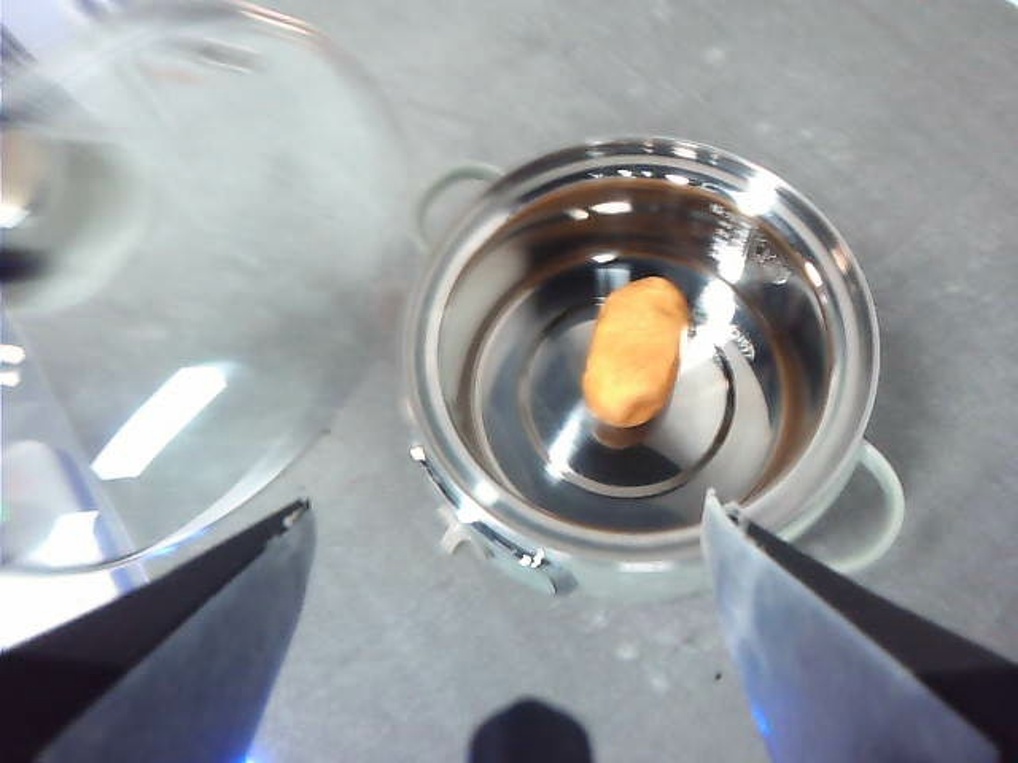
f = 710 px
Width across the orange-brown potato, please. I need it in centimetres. 5.2 cm
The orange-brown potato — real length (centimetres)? 9.0 cm
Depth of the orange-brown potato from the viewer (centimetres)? 38.9 cm
